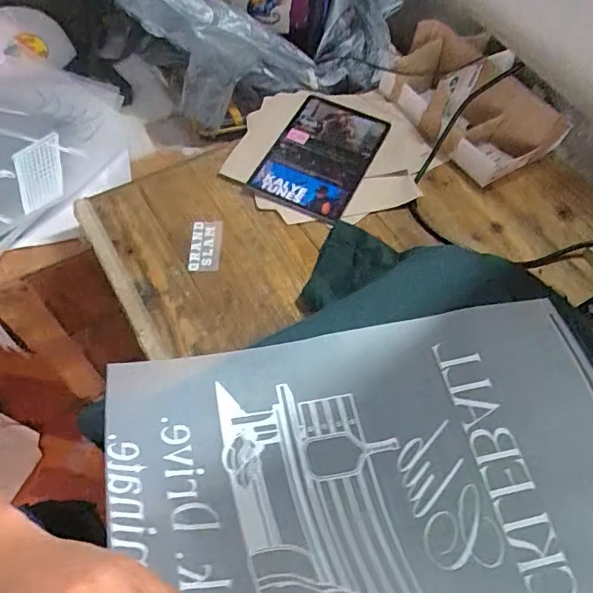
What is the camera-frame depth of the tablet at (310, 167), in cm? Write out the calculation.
Edge pixels: (346, 106), (289, 208)
True span parallel to the image plane ~ 19.7 cm
Span in pixels = sqrt((346 - 289)**2 + (208 - 106)**2) = 117 px
Focal length ~ 490 px
Depth = focal length * true span / span in pixels = 490 * 19.7 / 117 = 82.5 cm
